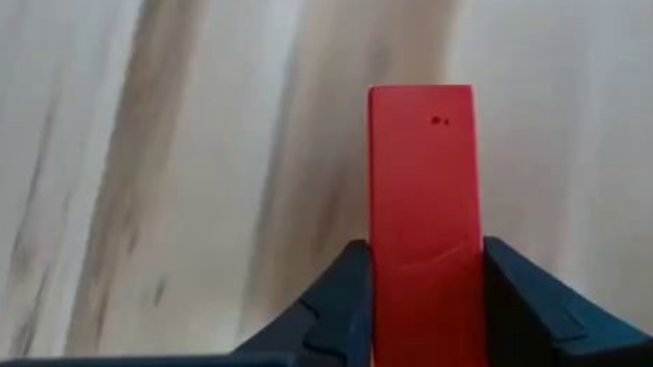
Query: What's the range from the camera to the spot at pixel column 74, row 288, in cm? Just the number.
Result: 13.1
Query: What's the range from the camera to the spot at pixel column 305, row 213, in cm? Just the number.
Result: 13.1
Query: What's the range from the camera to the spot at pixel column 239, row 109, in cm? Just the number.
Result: 13.3
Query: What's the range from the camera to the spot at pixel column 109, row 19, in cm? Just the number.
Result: 13.5
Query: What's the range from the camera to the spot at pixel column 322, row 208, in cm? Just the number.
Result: 13.1
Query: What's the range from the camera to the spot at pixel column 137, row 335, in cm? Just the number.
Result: 13.0
